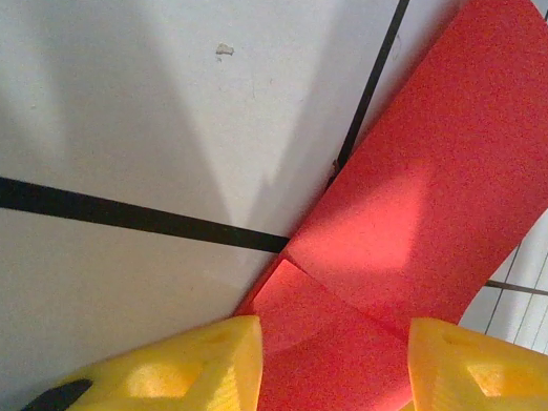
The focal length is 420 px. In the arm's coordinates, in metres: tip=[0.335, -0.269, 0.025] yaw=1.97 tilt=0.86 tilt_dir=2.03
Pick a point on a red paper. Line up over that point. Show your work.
Red paper: at (471, 150)
Where the gripper would land: (297, 313)
Offset right in the image ≈ 0.061 m
Offset up in the image ≈ 0.029 m
Image right, in the arm's axes = (cos(yaw), sin(yaw)) = (cos(1.97), sin(1.97)) = (-0.389, 0.921)
Image up, in the arm's axes = (-sin(yaw), cos(yaw)) = (-0.921, -0.389)
Move = offset right × image right + offset up × image up = 0.061 × (-0.389, 0.921) + 0.029 × (-0.921, -0.389) = (-0.050, 0.045) m
New position = tip + move = (0.335, -0.269) + (-0.050, 0.045) = (0.285, -0.224) m
Distance to move = √((-0.050)² + 0.045²) = 0.067 m
Lined up already (within 0.02 m)? 0.067 ≥ 0.02, so no
